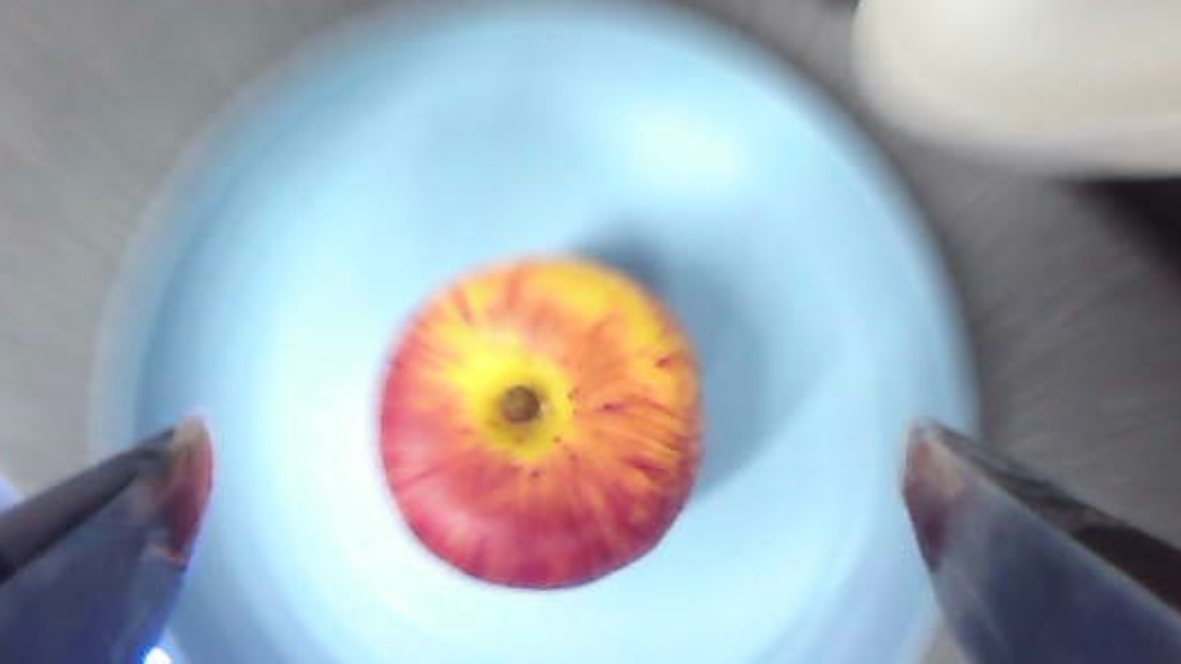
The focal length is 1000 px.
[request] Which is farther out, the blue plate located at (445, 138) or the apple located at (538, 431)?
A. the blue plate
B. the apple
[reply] A
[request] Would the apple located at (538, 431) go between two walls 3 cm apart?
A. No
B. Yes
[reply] A
